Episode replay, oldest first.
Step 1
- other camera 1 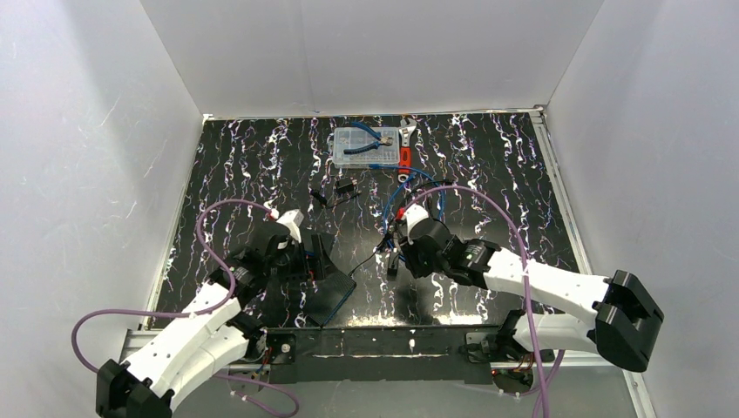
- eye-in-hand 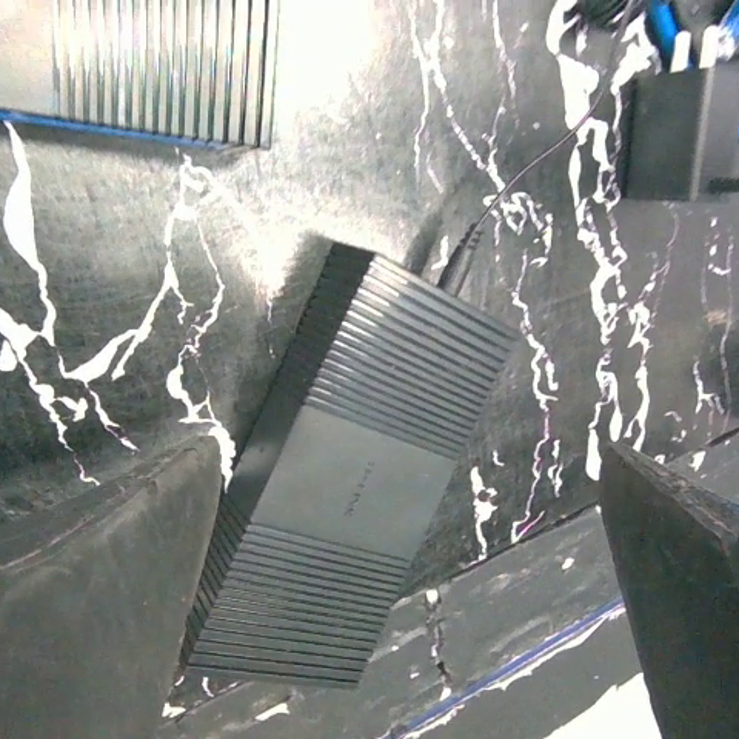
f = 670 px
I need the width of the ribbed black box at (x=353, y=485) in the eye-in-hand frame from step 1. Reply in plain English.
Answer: I'd put it at 0.070 m.
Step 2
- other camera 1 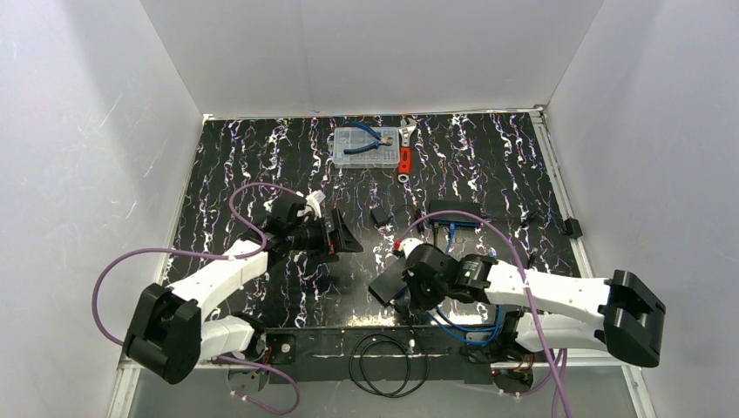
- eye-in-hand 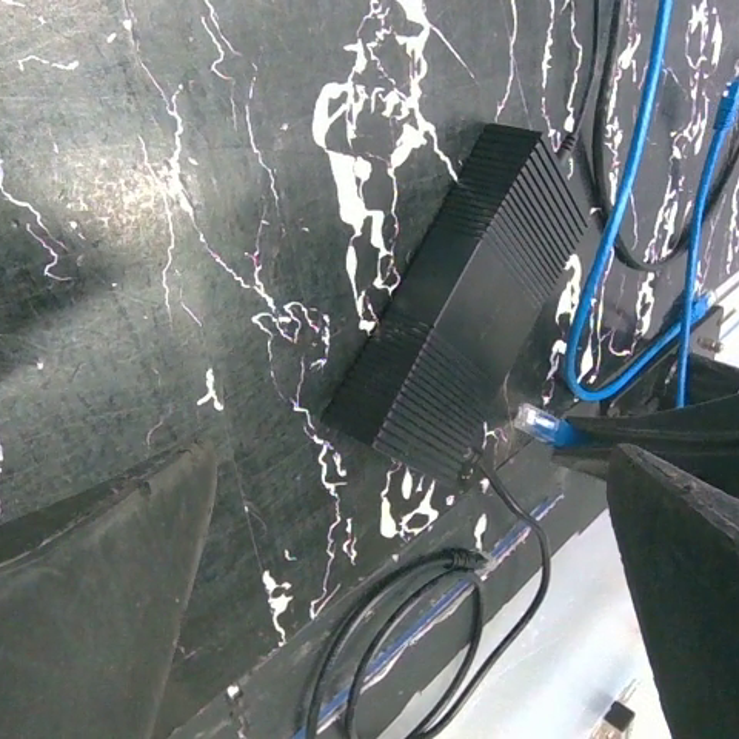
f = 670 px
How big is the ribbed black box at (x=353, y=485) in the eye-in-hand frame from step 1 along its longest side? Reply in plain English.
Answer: About 0.136 m, I think.
